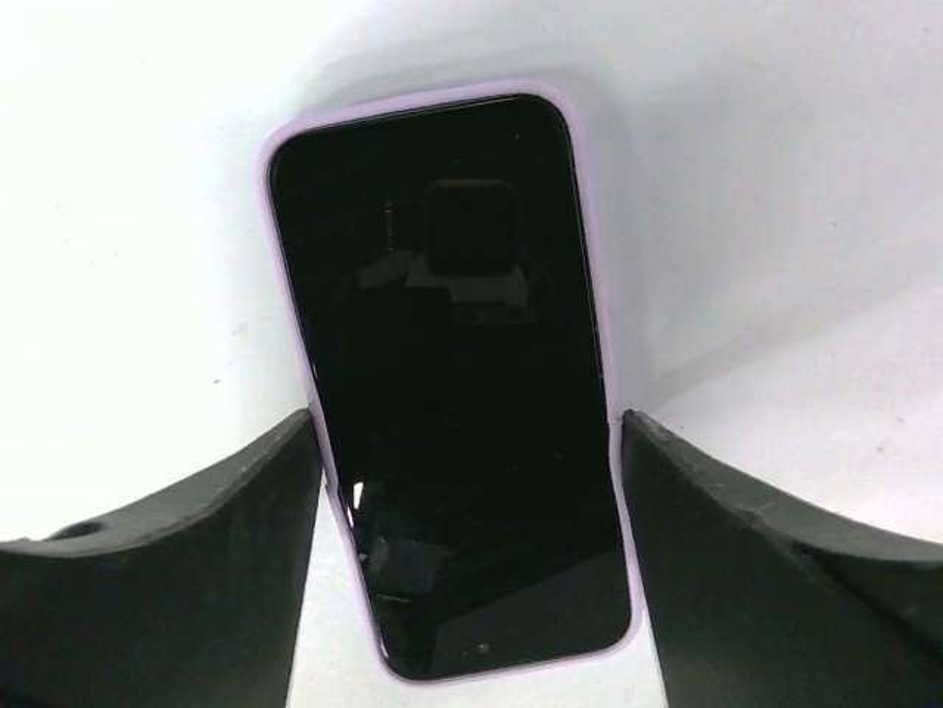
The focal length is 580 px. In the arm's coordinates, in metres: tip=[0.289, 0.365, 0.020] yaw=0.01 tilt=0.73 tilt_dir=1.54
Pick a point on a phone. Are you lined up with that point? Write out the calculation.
Phone: at (430, 213)
Where the gripper would land if lowered vertically: (472, 417)
Offset right in the image ≈ -0.009 m
Offset up in the image ≈ 0.050 m
Image right, in the arm's axes = (cos(yaw), sin(yaw)) = (cos(0.01), sin(0.01)) = (1.000, 0.010)
Image up, in the arm's axes = (-sin(yaw), cos(yaw)) = (-0.010, 1.000)
Move = offset right × image right + offset up × image up = -0.009 × (1.000, 0.010) + 0.050 × (-0.010, 1.000) = (-0.009, 0.050) m
Target = tip + move = (0.289, 0.365) + (-0.009, 0.050) = (0.280, 0.415) m
Length of the move = √((-0.009)² + 0.050²) = 0.051 m
Lined up (within 0.02 m)? 0.051 ≥ 0.02, so no
